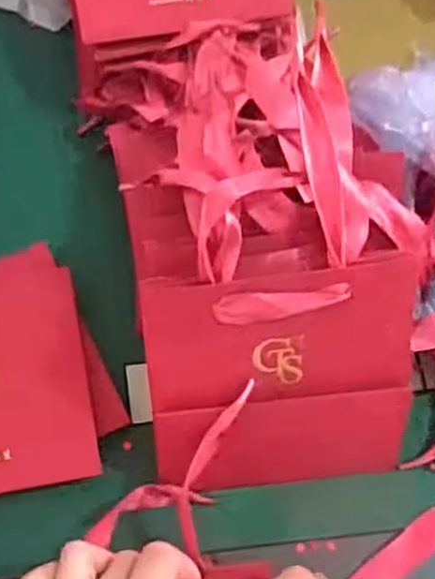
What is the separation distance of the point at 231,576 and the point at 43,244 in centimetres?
24.9

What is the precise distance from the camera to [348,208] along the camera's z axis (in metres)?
0.372

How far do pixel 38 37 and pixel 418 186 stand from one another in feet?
0.995

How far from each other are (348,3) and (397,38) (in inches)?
2.12

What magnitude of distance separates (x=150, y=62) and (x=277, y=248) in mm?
189

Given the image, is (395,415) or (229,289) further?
(395,415)

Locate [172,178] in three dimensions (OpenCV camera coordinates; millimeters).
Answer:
(-24, -55, 383)

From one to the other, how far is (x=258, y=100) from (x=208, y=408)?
0.552ft

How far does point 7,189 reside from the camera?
507 mm

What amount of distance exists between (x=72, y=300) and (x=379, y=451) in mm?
209

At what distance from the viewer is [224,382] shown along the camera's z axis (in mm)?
383

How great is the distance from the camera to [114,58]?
1.644 feet

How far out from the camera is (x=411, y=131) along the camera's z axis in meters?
0.432

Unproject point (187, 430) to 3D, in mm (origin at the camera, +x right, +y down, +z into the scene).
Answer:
(-17, 79, 390)

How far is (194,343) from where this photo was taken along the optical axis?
0.369m

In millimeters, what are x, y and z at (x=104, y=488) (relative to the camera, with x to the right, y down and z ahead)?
(-68, 120, 414)

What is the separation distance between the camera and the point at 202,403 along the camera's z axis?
1.266 ft

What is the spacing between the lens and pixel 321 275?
0.370m

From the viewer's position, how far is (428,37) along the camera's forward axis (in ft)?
1.926
